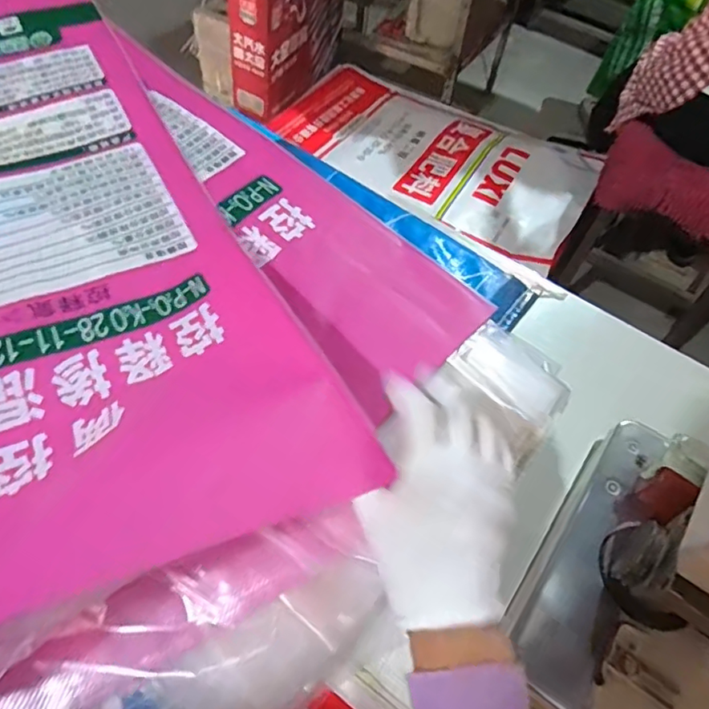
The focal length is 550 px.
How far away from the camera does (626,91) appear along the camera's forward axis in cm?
114.3

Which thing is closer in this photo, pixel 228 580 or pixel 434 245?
pixel 228 580

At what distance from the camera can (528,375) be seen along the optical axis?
512 mm

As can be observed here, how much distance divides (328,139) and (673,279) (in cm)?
106.0

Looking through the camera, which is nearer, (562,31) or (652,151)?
(652,151)

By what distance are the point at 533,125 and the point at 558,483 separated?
155.6cm

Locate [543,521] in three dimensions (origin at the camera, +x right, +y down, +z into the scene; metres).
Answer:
(0.163, 0.144, 0.476)

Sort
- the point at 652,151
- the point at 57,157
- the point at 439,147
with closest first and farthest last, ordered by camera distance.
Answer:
the point at 57,157
the point at 652,151
the point at 439,147

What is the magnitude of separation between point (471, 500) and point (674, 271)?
1586 millimetres

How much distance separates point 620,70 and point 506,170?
15.07 inches

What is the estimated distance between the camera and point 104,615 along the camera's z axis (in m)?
0.37

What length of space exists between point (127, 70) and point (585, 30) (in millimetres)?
2183

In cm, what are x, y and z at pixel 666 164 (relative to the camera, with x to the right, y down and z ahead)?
(60.1, -36.6, 106.3)

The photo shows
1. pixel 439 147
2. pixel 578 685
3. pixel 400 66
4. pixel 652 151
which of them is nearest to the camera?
pixel 578 685

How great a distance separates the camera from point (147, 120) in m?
0.64

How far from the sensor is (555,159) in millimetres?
1435

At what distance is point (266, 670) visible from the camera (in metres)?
0.38

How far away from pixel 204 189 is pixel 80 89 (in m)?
0.22

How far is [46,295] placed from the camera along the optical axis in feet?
1.61

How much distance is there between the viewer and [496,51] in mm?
1804

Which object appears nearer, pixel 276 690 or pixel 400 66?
pixel 276 690

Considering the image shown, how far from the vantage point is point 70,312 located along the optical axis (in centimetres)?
47.8

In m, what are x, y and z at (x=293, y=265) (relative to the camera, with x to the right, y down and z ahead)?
(-0.059, -0.086, 0.537)
